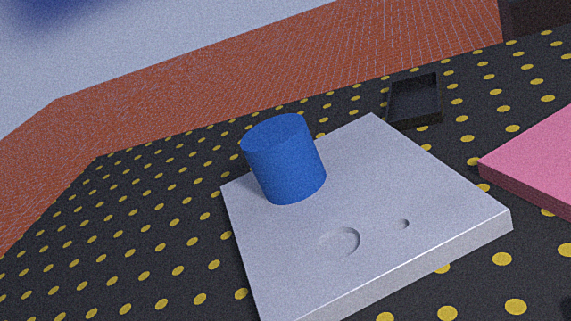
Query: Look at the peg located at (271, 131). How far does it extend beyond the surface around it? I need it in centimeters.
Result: 5
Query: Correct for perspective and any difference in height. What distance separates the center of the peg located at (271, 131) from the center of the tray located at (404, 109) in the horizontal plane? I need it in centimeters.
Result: 16
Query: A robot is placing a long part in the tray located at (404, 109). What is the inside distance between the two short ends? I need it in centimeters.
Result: 8
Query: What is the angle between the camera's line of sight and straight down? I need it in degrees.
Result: 62
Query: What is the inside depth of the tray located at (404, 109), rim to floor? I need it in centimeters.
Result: 1
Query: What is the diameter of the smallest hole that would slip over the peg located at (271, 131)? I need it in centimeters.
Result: 5
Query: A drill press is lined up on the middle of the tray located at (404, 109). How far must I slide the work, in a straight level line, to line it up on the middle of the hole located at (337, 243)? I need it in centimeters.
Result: 21
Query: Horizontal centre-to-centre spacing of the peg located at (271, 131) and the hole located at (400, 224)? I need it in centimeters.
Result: 11
